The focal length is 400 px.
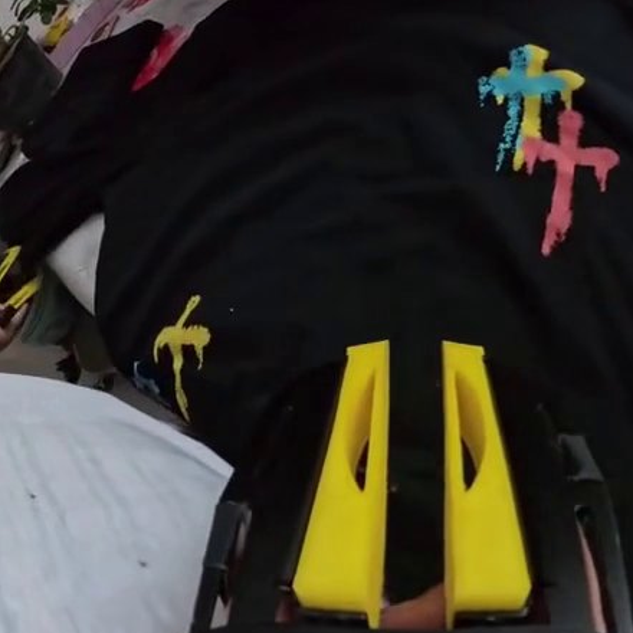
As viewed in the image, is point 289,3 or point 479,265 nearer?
point 479,265

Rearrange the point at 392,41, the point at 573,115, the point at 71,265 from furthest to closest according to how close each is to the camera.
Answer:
the point at 71,265, the point at 392,41, the point at 573,115

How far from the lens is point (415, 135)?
292 mm

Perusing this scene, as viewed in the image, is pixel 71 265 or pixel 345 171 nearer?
pixel 345 171

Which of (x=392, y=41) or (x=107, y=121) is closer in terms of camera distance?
(x=392, y=41)

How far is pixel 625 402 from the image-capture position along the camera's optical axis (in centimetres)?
18.8

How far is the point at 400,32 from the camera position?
315 millimetres

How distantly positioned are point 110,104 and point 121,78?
0.049m

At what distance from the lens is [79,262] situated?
465 mm

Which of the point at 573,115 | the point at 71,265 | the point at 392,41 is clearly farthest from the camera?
the point at 71,265

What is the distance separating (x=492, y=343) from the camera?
232mm

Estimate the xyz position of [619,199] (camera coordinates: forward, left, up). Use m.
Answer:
(0.214, -0.197, 0.085)

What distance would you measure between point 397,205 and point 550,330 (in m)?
0.139

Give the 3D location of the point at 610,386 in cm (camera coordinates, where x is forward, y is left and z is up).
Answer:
(19.5, -17.3, -3.9)

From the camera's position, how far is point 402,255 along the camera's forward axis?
27.4cm

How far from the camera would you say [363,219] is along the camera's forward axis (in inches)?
11.59

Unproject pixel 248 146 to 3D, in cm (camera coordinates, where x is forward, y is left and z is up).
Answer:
(35.6, 6.6, 15.5)

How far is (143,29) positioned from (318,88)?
17.76 inches

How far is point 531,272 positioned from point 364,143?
0.168 meters

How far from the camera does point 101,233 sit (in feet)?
1.480

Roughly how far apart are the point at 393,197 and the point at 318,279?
0.081 metres

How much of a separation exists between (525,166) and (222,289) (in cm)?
25.0

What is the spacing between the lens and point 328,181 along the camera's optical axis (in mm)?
316
